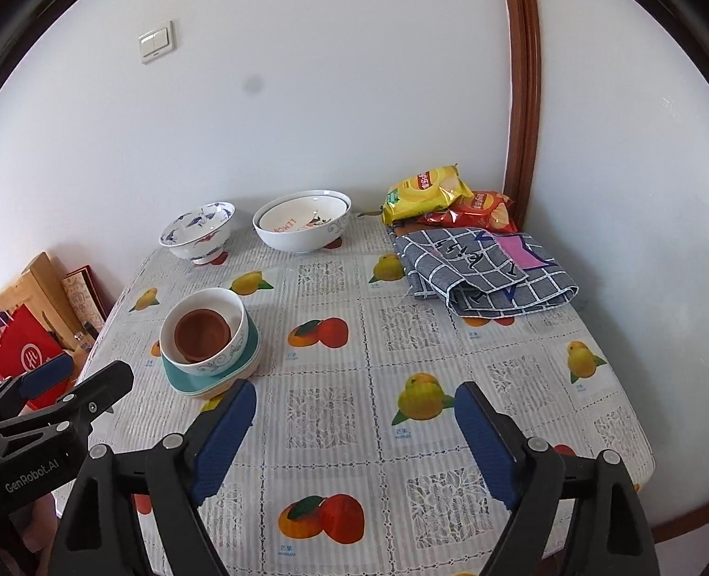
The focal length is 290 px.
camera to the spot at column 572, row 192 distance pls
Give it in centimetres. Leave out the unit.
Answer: 46
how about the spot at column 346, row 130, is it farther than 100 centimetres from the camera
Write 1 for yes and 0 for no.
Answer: 0
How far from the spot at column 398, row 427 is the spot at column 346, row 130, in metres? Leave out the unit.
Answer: 0.58
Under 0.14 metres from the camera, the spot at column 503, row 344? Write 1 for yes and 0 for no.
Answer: 0
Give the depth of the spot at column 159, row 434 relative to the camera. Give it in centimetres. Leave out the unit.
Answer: 27
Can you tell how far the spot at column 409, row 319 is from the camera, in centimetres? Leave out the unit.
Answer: 40
